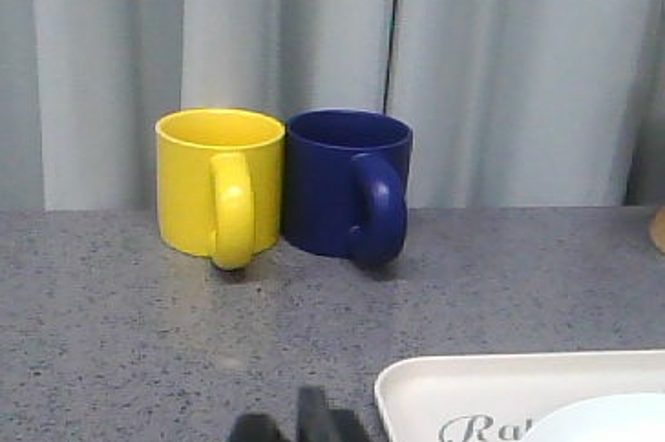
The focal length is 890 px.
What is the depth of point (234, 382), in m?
0.476
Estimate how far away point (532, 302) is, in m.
0.571
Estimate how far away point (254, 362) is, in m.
0.495
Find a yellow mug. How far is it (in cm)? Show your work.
Pixel: (220, 154)
Opposite edges: (158, 188), (280, 188)
Span in pixels = 280 - 158 = 122 px
Real span ~ 8.4 cm
Depth = focal length * real span / span in pixels = 890 * 8.4 / 122 = 61.3 cm
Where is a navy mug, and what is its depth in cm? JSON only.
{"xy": [346, 167], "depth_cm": 58.3}
